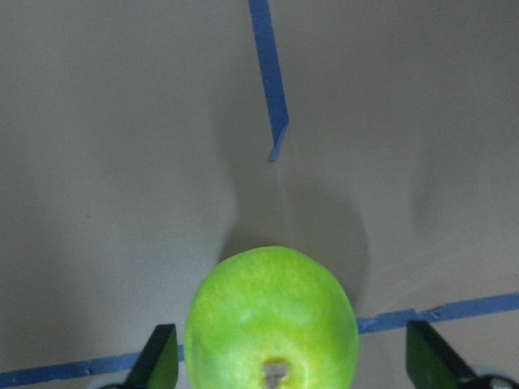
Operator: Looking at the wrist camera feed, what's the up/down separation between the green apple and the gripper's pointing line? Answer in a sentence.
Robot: The up/down move of the end effector in its own frame that lines it up with the green apple is 10 mm up.
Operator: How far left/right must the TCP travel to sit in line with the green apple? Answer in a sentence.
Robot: The off-center distance of the green apple from the gripper centerline is 8 mm left.
